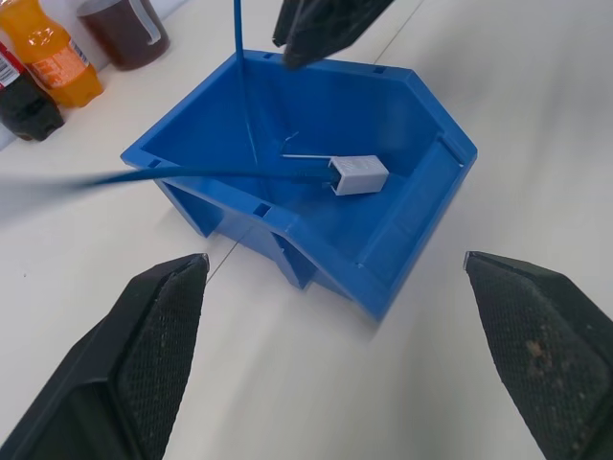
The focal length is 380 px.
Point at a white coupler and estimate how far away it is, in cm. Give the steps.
Location: (359, 173)
Edge pixels: (340, 175), (388, 174)
Size in pixels = sqrt((388 - 340)^2 + (175 - 174)^2) = 48 px
Actual size: about 3.2 cm
Distance from the camera = focal length * actual size / size in pixels = 380 * 3.2 / 48 = 25.3 cm
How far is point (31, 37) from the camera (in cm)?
43.2
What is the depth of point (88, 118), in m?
0.472
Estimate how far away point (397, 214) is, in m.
0.188
